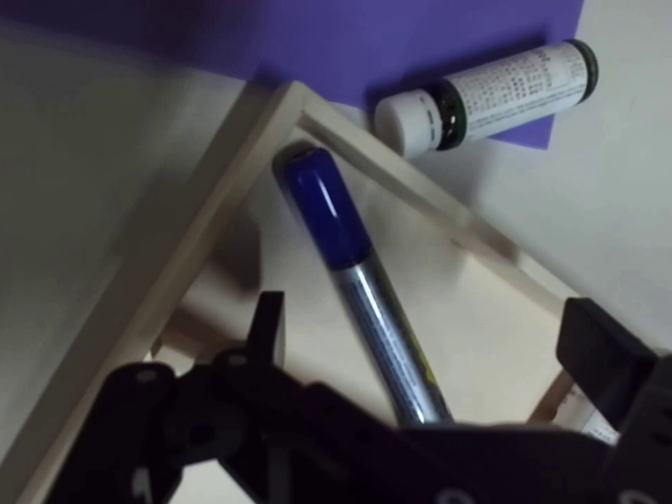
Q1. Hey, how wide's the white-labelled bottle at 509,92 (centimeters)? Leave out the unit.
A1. 2.3

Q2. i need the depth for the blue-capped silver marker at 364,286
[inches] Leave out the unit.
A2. 6.9

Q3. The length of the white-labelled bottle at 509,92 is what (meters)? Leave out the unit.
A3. 0.081

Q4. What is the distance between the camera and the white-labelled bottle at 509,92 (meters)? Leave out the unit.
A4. 0.170

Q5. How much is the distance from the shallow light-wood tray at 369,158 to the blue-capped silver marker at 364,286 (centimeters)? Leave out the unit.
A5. 4.4

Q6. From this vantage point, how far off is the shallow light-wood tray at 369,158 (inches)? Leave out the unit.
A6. 6.9

